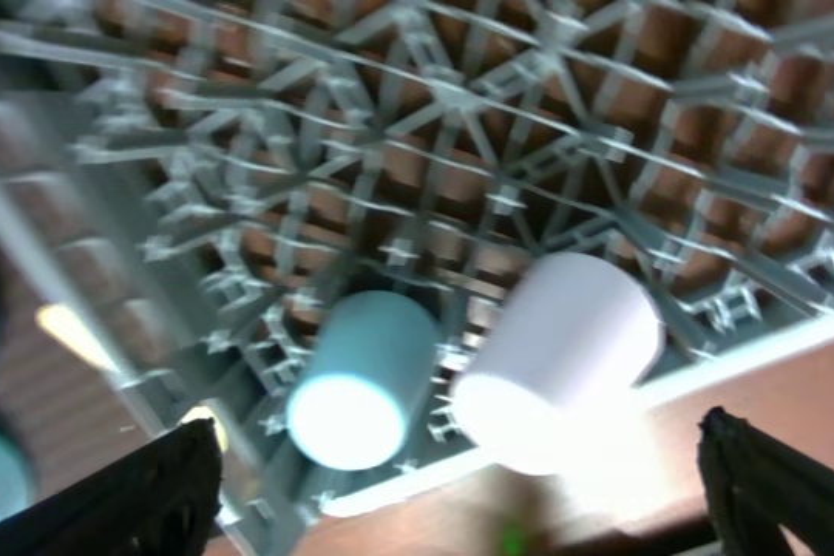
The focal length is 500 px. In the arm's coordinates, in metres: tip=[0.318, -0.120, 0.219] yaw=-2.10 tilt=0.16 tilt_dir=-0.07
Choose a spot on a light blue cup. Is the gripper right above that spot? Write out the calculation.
Light blue cup: pixel (363, 385)
Where the gripper would land: (477, 235)
Offset right in the image ≈ -0.049 m
Offset up in the image ≈ -0.054 m
Image right, in the arm's axes = (cos(yaw), sin(yaw)) = (cos(-2.10), sin(-2.10)) = (-0.505, -0.863)
Image up, in the arm's axes = (-sin(yaw), cos(yaw)) = (0.863, -0.505)
Move = offset right * image right + offset up * image up = -0.049 * (-0.505, -0.863) + (-0.054) * (0.863, -0.505) = (-0.022, 0.070) m
New position = tip + move = (0.318, -0.120) + (-0.022, 0.070) = (0.296, -0.050) m
Length of the move = sqrt((-0.022)^2 + 0.070^2) = 0.073 m
Lined up (within 0.02 m)? 0.073 >= 0.02, so no
